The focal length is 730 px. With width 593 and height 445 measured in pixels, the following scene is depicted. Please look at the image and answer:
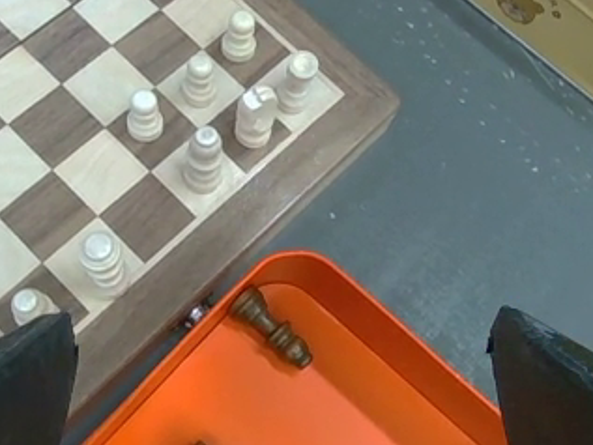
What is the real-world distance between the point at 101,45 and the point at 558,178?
0.238m

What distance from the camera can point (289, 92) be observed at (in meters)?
0.332

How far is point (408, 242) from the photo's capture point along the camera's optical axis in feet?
1.175

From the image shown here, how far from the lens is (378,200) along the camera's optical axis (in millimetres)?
363

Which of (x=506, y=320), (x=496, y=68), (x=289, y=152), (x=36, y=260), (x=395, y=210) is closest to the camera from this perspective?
(x=506, y=320)

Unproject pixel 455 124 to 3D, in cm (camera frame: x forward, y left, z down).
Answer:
(38.5, -8.3, -5.1)

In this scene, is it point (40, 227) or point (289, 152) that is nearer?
point (40, 227)

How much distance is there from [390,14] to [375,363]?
19.2 cm

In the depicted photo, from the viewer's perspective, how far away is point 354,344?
0.333 meters

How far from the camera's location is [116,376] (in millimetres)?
296

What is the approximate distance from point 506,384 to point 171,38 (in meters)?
0.260

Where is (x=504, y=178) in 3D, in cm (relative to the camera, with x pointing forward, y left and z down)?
(37.8, -10.6, -2.2)

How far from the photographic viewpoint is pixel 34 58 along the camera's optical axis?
334 millimetres

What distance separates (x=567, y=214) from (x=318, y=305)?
0.141 meters

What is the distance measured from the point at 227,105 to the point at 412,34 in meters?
0.121

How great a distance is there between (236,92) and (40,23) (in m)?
0.098

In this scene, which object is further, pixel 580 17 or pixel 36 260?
pixel 580 17

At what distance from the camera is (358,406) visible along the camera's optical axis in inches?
12.76

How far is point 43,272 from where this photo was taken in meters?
0.302

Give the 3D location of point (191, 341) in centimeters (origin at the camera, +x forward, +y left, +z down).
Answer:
(28.6, 4.1, 4.7)

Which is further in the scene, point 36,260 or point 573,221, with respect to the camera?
point 573,221

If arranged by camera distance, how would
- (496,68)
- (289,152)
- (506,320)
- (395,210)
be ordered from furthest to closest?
(496,68) > (395,210) > (289,152) > (506,320)

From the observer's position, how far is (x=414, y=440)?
32.3 centimetres
